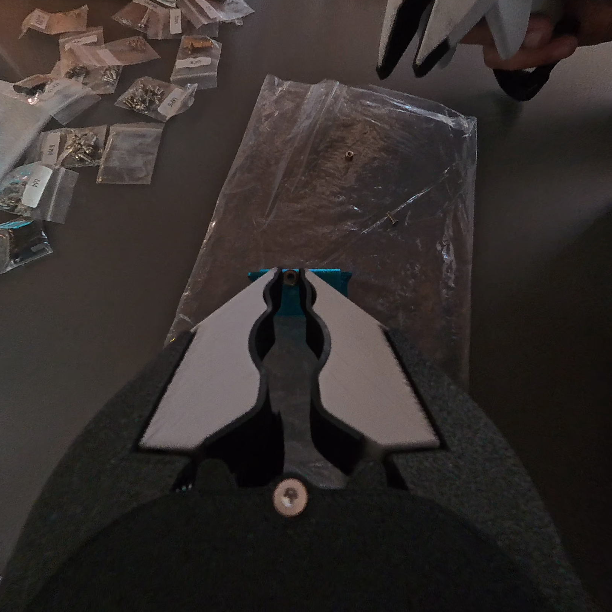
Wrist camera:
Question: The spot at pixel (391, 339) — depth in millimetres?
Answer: Estimated at 93 mm.

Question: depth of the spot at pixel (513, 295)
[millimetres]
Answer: Roughly 194 mm from the viewpoint.

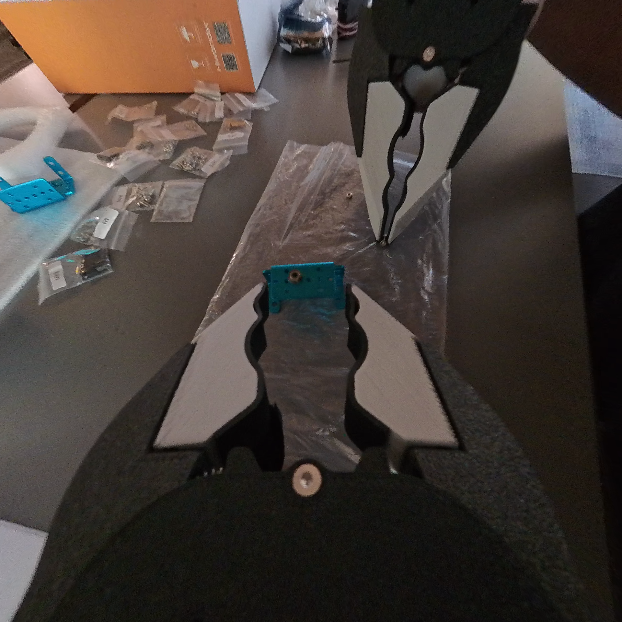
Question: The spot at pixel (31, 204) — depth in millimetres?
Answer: Estimated at 250 mm.

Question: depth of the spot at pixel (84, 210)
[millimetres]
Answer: Roughly 253 mm from the viewpoint.

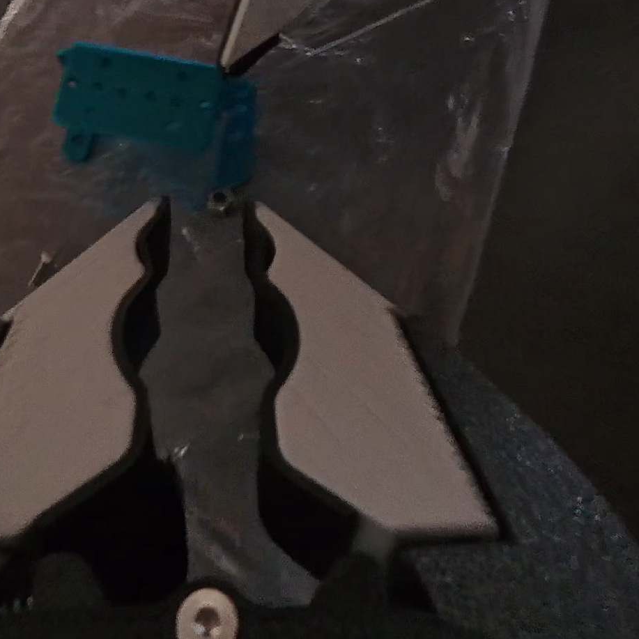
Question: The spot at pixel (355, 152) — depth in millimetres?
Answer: Estimated at 178 mm.

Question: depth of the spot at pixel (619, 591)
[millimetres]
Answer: Roughly 68 mm from the viewpoint.

